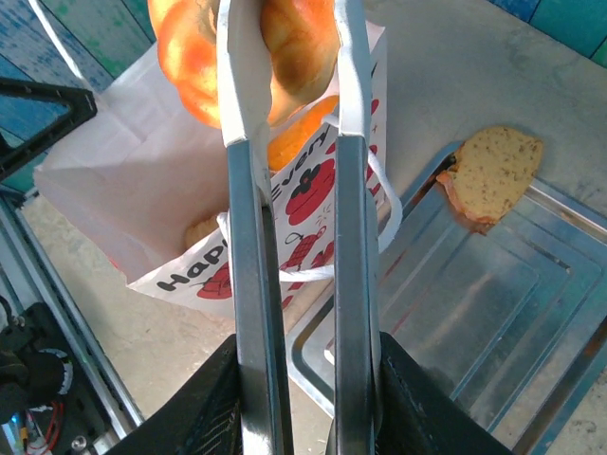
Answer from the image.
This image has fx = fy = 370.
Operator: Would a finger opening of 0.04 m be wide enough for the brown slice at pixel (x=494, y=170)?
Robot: No.
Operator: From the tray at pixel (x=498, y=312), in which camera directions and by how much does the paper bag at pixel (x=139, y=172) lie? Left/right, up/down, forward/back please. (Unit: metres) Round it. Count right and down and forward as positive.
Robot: (-0.34, -0.14, -0.10)
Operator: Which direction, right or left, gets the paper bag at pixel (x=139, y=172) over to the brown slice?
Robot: right
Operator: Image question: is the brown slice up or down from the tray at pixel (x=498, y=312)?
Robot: up
